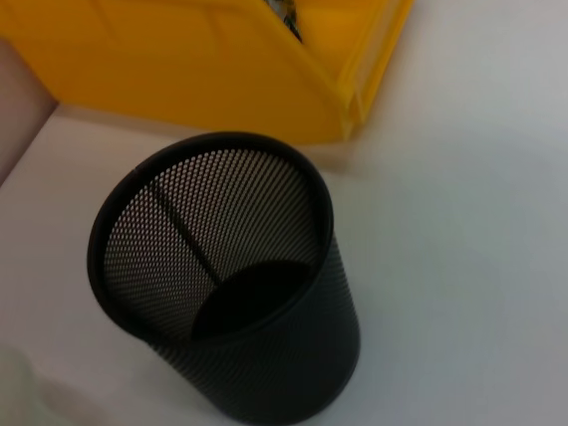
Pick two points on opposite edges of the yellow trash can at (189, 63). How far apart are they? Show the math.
Actual span: about 21.8 cm
Edges: (26, 63), (389, 63)
Span in pixels = 389 - 26 = 363 px
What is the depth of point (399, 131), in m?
0.342
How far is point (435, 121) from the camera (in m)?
0.341
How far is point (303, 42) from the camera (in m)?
0.389
